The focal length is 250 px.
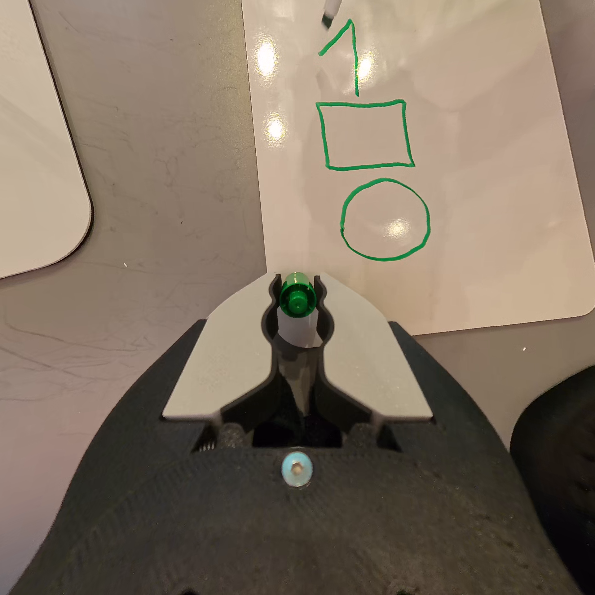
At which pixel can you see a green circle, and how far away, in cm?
[385,219], 16.0 cm

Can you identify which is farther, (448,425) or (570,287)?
(570,287)

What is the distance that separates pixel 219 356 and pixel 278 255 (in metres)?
0.084

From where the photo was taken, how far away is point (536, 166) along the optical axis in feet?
0.585

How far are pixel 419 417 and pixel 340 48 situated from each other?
0.733ft

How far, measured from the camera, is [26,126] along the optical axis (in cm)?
13.6

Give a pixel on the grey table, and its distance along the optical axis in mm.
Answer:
[161,161], 146 mm

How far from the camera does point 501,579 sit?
1.46 inches

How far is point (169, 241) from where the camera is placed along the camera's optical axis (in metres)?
0.142

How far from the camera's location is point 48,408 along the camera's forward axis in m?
0.126

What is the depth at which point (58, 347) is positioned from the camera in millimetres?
130

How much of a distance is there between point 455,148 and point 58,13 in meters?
0.258

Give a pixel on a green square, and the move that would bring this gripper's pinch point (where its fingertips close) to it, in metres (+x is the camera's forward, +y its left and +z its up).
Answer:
[365, 135], offset (0.021, -0.044, 0.096)

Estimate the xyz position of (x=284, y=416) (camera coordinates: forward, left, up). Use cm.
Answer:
(14.0, 0.8, -6.6)

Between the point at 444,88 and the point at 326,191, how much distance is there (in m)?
0.118

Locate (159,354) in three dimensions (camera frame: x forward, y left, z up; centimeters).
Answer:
(13.6, 7.5, -3.1)

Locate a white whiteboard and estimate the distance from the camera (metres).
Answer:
(482, 161), 0.173 metres

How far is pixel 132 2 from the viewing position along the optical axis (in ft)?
0.502

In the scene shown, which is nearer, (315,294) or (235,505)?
(235,505)

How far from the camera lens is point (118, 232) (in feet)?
0.457

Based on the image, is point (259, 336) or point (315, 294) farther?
point (315, 294)
